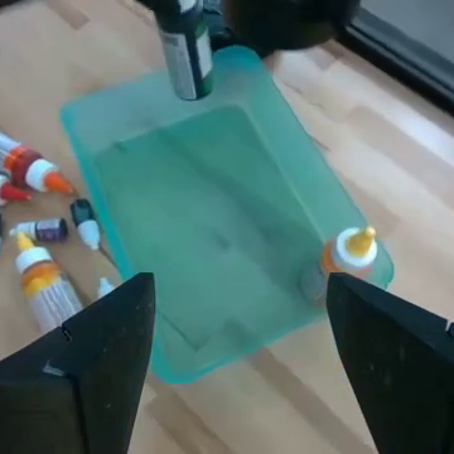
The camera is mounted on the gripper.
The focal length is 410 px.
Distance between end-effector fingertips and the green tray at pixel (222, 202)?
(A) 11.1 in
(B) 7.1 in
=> (A)
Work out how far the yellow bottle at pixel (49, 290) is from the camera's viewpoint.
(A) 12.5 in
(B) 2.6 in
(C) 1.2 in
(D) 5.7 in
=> (A)
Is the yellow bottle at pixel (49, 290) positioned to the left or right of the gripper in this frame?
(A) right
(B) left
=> (B)
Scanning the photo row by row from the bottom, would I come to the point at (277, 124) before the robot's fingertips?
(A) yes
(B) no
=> (B)
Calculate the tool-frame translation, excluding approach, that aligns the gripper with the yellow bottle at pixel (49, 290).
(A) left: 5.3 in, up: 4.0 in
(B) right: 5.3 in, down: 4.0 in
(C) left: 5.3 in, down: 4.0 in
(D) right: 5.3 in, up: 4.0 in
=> (C)
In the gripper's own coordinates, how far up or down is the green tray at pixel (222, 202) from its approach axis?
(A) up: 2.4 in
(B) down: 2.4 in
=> (B)
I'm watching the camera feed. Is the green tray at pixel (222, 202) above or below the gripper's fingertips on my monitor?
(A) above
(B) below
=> (A)
